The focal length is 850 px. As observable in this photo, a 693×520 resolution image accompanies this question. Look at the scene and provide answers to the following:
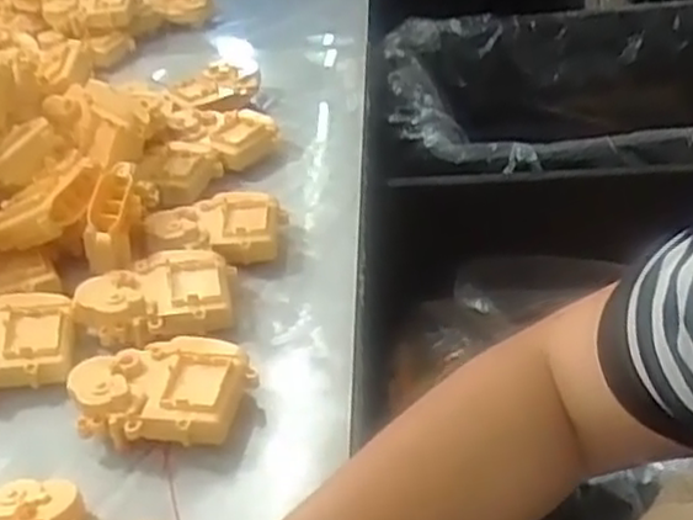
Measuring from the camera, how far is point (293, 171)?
779mm

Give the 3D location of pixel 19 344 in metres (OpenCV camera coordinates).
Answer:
(-0.206, 0.053, 0.549)

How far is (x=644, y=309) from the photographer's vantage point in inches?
13.07

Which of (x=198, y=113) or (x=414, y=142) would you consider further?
(x=414, y=142)

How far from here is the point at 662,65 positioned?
134.7 centimetres

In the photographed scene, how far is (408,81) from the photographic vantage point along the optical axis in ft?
3.811

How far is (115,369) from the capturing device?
51.2 centimetres

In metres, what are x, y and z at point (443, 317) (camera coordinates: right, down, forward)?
(0.107, 0.063, 0.925)

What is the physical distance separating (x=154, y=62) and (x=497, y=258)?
1.625ft

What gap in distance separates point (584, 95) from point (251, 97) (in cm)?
65.9

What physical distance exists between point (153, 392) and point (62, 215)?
0.588 feet

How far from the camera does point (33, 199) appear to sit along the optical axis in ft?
2.020

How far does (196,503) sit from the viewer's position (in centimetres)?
46.7

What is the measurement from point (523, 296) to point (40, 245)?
54.0 cm

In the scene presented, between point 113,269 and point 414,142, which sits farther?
point 414,142

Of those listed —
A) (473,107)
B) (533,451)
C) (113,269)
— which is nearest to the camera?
(533,451)

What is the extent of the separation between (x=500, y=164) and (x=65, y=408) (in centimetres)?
57.6

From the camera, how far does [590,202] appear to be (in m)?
0.915

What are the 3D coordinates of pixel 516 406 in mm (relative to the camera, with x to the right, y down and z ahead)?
(75, 64, 371)

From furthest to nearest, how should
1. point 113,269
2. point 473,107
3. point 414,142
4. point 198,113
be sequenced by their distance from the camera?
1. point 473,107
2. point 414,142
3. point 198,113
4. point 113,269

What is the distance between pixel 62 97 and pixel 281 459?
1.266ft

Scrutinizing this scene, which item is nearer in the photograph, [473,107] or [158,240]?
[158,240]

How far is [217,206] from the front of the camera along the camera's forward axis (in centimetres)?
67.1
